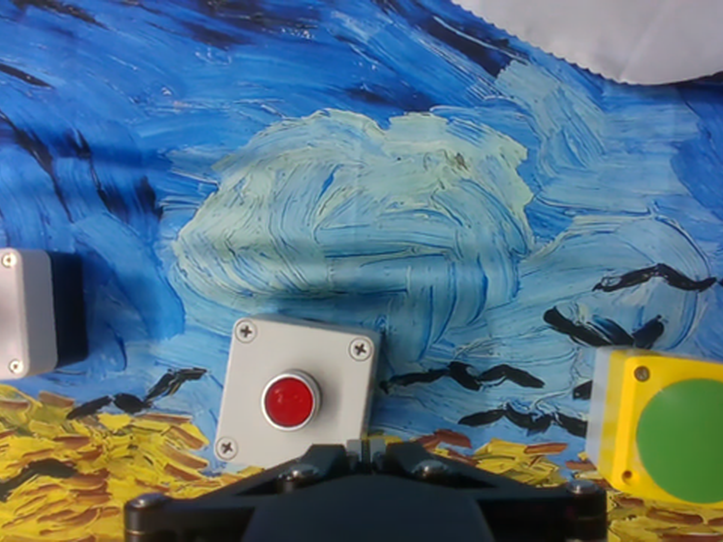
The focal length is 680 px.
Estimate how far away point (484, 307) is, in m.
0.416
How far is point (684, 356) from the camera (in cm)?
37.0
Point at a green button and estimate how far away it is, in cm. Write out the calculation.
Pixel: (699, 422)
Edges: (701, 380), (701, 502)
Apparent size = 502 - 380 = 122 px
Real size ~ 5.8 cm
Depth = focal length * real size / apparent size = 680 * 5.8 / 122 = 32.3 cm
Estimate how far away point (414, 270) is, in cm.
41.9
